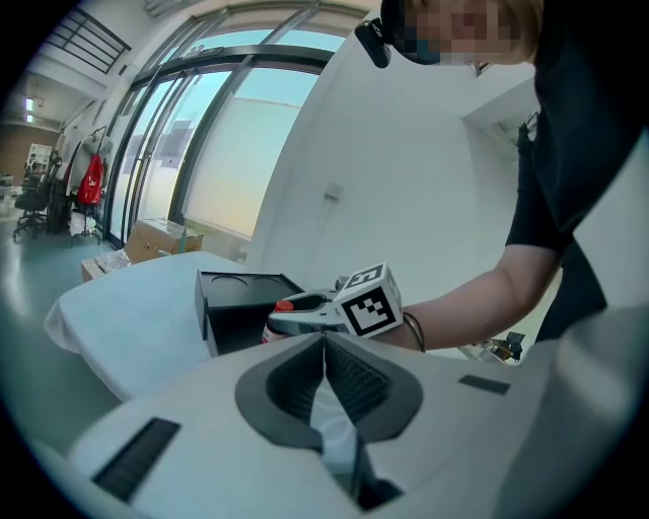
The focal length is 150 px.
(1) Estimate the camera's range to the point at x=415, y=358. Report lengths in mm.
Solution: 60
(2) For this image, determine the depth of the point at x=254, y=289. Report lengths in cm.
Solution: 34.0
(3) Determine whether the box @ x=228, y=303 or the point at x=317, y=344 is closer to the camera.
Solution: point at x=317, y=344
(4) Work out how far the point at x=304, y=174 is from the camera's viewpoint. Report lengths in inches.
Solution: 32.2
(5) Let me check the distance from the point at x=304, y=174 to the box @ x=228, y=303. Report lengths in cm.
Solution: 80.7
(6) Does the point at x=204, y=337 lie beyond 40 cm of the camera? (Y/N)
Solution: N
